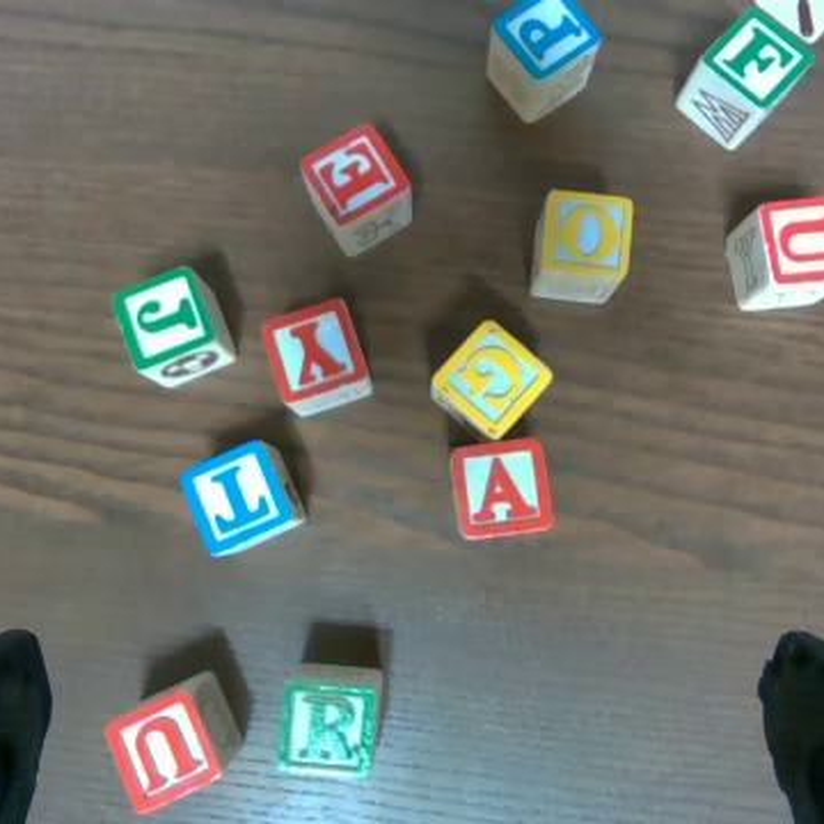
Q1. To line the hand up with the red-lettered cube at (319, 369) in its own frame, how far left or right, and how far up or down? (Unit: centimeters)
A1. Left by 2.6 centimeters, then down by 2.5 centimeters

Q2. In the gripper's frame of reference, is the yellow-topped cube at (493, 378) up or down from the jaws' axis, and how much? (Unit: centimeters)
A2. Down by 2.7 centimeters

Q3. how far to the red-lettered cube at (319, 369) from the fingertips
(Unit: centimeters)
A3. 16.4 centimeters

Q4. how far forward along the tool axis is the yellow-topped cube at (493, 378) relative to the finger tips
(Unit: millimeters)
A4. 157 millimeters

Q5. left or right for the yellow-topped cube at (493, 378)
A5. Right

